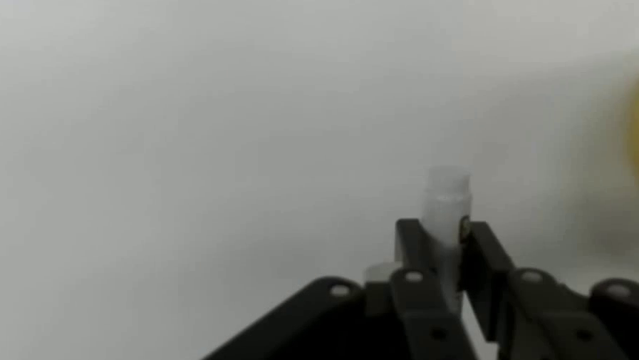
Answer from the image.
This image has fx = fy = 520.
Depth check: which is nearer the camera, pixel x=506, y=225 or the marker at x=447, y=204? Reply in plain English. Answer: In the comparison between pixel x=506, y=225 and the marker at x=447, y=204, the closer to the camera is the marker at x=447, y=204.
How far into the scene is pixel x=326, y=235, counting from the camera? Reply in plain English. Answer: Pixel x=326, y=235 is at a depth of 0.257 metres.
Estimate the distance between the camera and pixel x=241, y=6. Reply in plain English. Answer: The depth at pixel x=241, y=6 is 0.246 metres.
